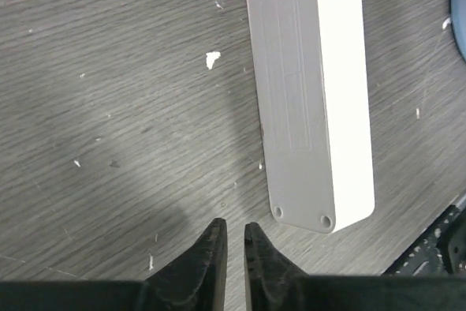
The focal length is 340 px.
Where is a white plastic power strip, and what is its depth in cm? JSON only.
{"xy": [307, 38], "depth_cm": 15.0}
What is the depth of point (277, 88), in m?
0.17
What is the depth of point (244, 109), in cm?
18.5
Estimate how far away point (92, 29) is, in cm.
14.3
